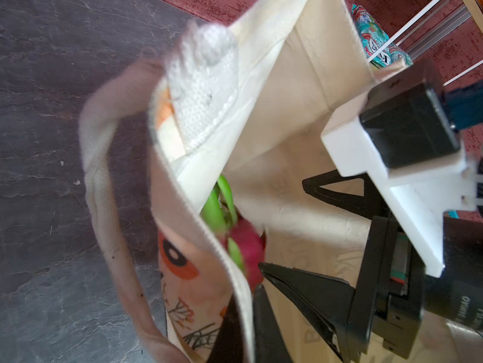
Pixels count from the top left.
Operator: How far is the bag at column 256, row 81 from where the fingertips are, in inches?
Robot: The bag at column 256, row 81 is 4.0 inches away.
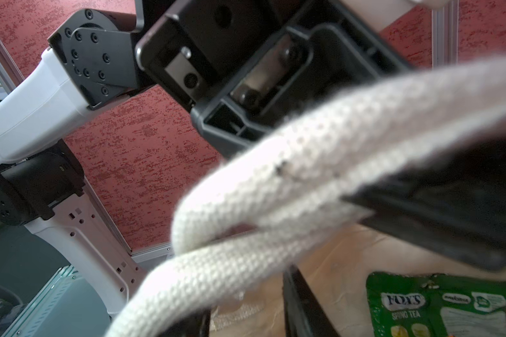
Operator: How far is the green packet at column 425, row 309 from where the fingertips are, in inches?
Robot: The green packet at column 425, row 309 is 8.8 inches away.
